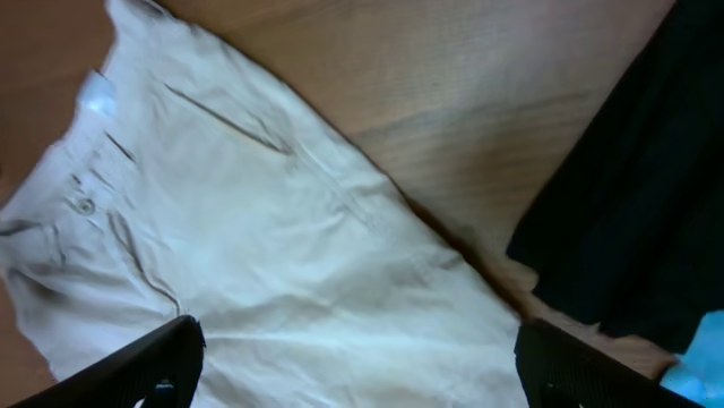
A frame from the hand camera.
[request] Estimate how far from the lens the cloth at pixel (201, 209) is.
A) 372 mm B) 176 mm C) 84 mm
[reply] A
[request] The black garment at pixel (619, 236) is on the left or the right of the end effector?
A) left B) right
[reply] B
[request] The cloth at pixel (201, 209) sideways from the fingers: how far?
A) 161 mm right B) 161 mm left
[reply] B
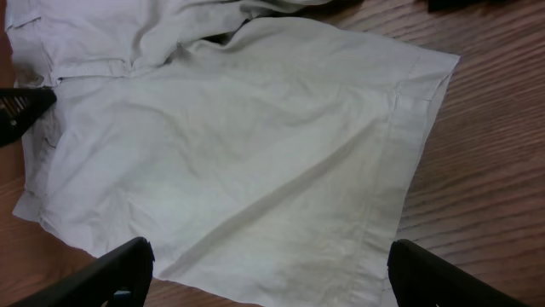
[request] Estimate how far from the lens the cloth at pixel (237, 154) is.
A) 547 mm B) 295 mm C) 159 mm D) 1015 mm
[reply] B
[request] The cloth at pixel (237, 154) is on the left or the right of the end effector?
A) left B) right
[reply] A
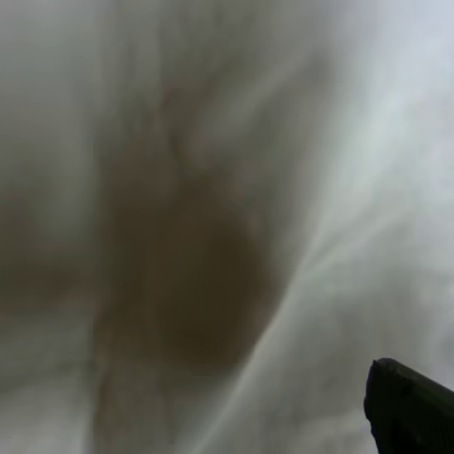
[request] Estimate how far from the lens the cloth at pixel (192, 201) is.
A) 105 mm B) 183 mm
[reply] A
